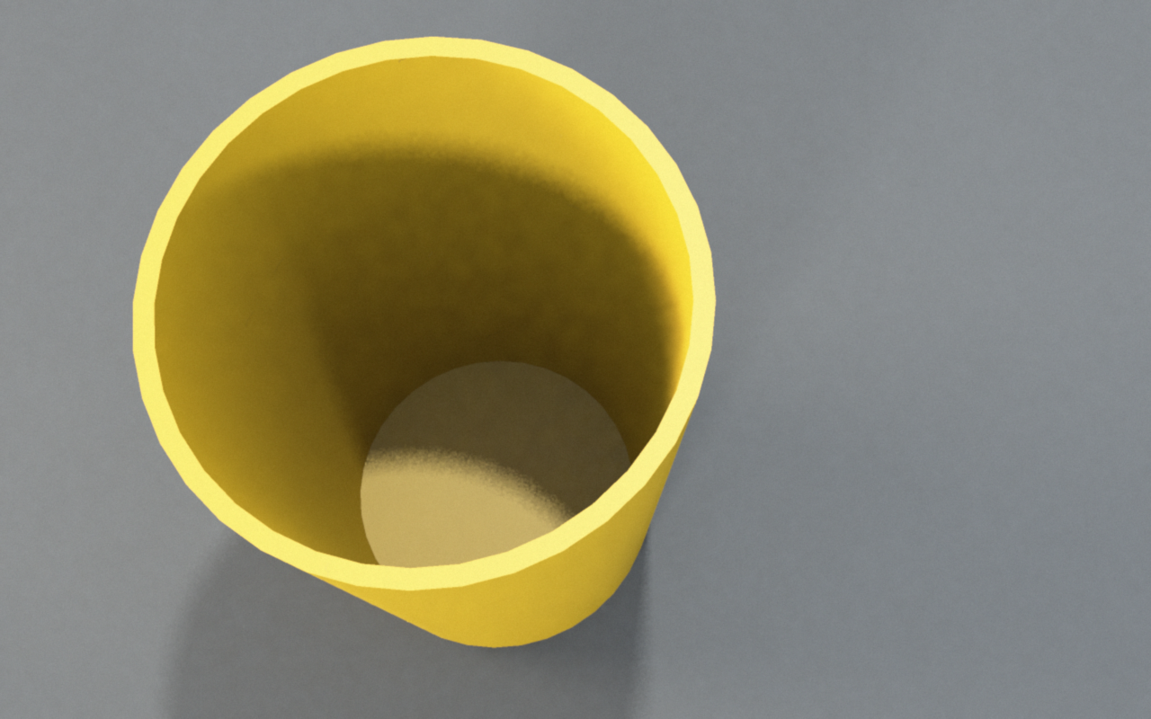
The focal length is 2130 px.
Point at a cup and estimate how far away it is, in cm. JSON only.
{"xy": [431, 332], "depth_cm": 38.4}
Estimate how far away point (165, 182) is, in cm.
42.1
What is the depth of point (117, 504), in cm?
40.1
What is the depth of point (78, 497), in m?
0.402
